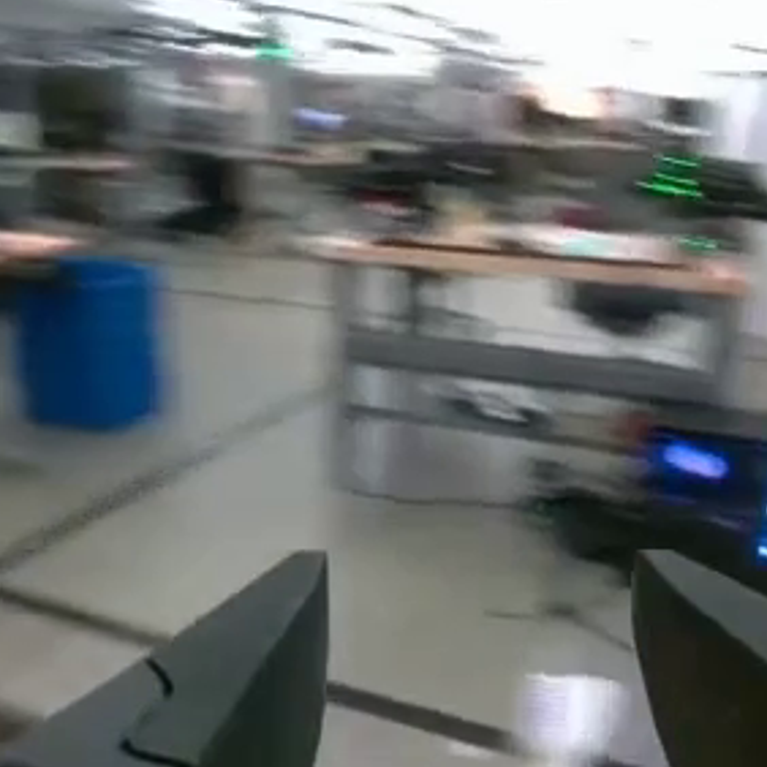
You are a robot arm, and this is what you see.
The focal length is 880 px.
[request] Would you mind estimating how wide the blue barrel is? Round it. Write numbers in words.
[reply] fifty-three centimetres
